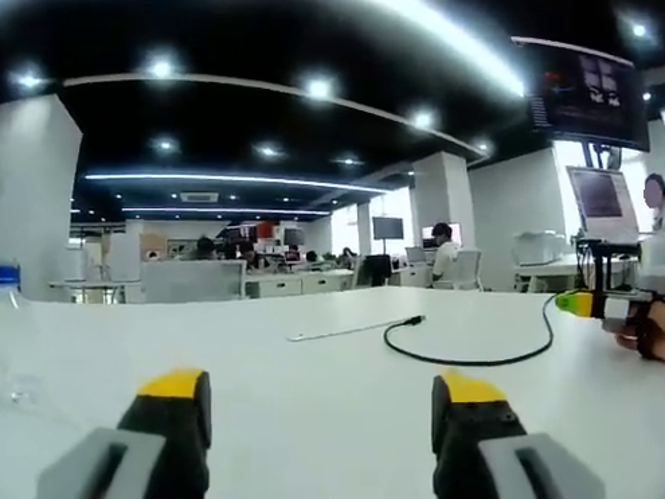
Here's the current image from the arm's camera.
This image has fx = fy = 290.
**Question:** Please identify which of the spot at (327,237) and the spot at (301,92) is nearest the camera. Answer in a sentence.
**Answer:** Between the spot at (327,237) and the spot at (301,92), the one closer to the camera is the spot at (301,92).

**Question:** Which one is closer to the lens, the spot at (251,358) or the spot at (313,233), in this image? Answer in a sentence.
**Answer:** Looking at the spot at (251,358) and the spot at (313,233), the camera sits closer to the spot at (251,358).

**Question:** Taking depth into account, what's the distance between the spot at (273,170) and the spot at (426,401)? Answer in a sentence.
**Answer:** The distance separating the spot at (273,170) and the spot at (426,401) is roughly 5.48 m.

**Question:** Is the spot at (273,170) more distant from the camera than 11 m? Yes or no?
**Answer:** No.

